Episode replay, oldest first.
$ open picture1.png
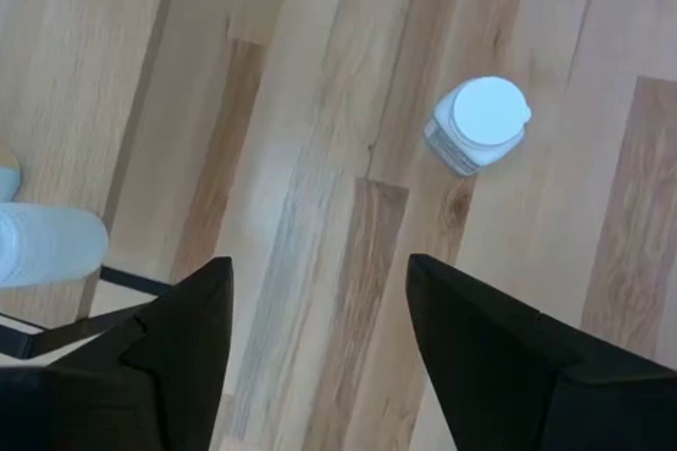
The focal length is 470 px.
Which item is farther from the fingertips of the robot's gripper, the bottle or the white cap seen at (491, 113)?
white cap
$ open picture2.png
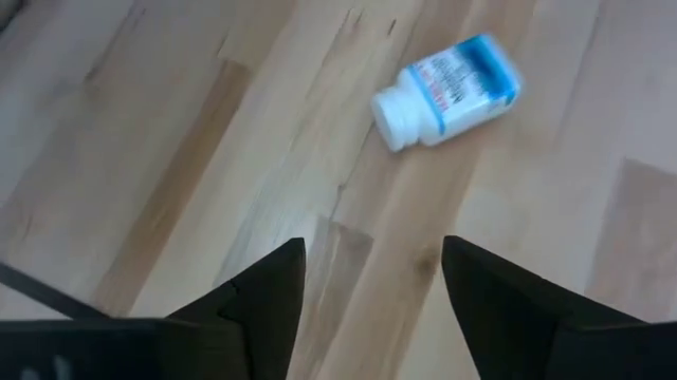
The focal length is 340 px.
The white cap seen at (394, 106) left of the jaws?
Nope.
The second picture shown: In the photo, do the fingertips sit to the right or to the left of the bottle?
left
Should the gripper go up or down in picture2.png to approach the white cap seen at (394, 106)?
up
